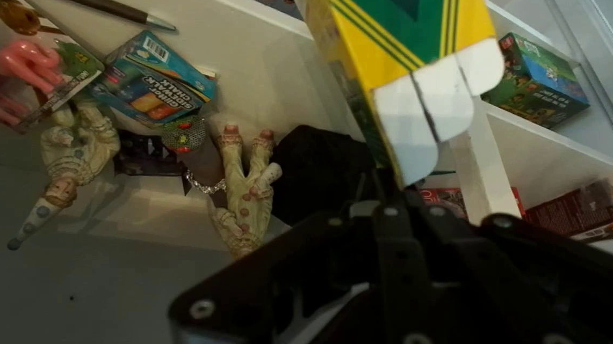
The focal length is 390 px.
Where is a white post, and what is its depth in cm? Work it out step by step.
Location: (482, 157)
Endpoints: (455, 170), (500, 155)
Size in the image = √((500 - 455)² + (170 - 155)²) = 47 px
True size ≈ 5.0 cm
Distance = focal length × true size / size in the image = 390 × 5.0 / 47 = 41.5 cm
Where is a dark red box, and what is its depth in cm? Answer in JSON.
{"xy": [578, 211], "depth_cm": 71.8}
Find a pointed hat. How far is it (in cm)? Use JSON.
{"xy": [41, 214], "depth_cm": 39.0}
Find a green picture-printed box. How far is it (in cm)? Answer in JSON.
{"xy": [540, 80], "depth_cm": 71.8}
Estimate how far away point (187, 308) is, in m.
0.085
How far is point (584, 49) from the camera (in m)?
0.813
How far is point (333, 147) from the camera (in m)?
0.501
